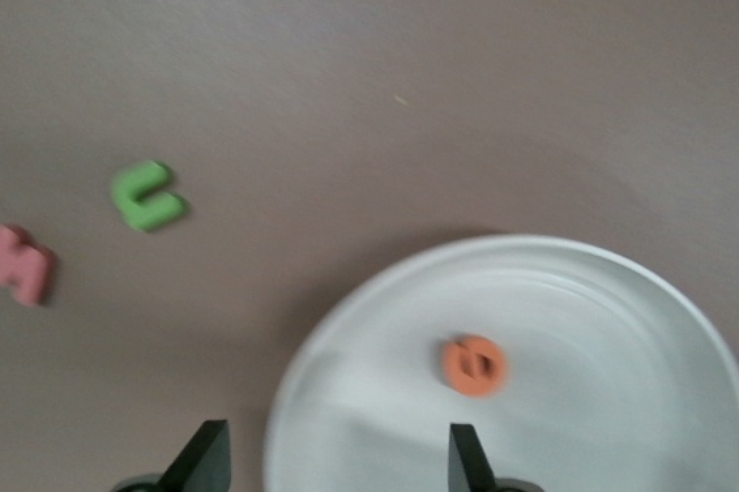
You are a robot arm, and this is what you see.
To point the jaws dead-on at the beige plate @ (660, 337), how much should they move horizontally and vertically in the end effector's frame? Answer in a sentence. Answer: To center the beige plate @ (660, 337) on the tool axis, the gripper moves 0.129 m to the right and 0.023 m up.
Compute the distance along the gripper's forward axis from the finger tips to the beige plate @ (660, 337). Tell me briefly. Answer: Close to 0.046 m.
